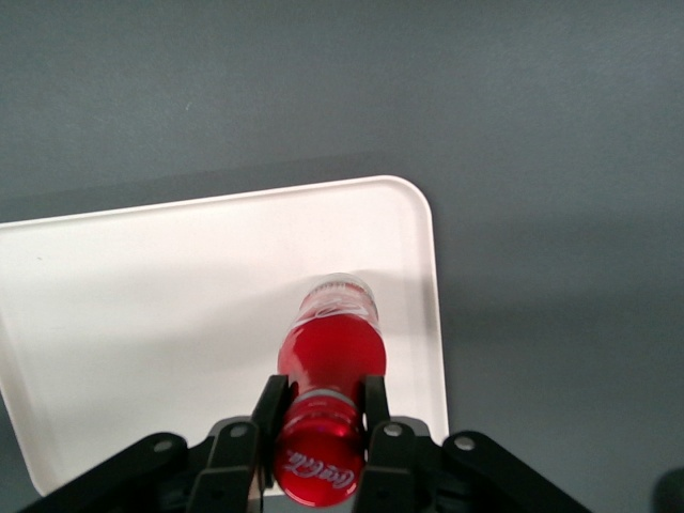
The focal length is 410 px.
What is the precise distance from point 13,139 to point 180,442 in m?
0.327

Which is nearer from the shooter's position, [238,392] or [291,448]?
[291,448]

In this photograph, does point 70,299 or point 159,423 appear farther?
point 159,423

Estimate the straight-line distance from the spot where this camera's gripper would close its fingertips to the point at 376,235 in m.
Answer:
0.180

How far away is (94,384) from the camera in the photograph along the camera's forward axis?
35.5cm

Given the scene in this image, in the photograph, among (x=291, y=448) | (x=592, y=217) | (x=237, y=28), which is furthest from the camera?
(x=592, y=217)

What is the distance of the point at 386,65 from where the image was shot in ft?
0.964

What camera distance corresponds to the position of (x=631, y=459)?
358 millimetres

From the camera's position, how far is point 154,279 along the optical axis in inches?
13.09

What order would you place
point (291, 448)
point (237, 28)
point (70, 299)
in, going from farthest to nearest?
point (70, 299) > point (237, 28) > point (291, 448)

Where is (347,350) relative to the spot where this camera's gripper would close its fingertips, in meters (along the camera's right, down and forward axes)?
(0.010, -0.015, 0.016)

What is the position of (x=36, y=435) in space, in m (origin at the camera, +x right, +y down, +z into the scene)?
(-0.278, 0.160, 0.366)

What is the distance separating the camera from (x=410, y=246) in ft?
1.045

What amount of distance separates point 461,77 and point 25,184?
344 millimetres

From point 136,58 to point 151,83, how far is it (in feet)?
0.066

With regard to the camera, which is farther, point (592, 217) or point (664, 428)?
point (664, 428)

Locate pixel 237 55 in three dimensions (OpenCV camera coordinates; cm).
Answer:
(-7.9, -14.6, 29.6)

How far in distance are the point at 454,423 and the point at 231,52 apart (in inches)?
13.67

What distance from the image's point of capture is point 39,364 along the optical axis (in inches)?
13.89

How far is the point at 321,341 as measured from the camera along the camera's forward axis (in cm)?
17.5

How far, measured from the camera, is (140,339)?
344mm

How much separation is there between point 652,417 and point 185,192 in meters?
0.430

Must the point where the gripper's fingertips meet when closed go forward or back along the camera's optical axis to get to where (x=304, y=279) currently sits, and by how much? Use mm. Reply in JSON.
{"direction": "forward", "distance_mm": 173}

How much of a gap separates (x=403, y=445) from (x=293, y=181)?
24.3cm

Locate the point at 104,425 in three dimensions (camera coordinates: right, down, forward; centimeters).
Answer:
(-21.7, 15.1, 36.4)

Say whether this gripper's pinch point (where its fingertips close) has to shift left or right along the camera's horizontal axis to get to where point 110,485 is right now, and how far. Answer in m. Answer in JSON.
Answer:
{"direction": "left", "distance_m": 0.042}

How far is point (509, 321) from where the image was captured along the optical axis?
333 mm
